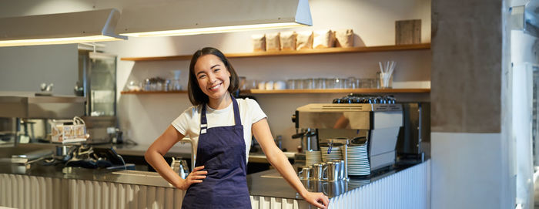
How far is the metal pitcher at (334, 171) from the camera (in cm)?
298.2
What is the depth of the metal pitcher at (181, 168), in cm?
294.5
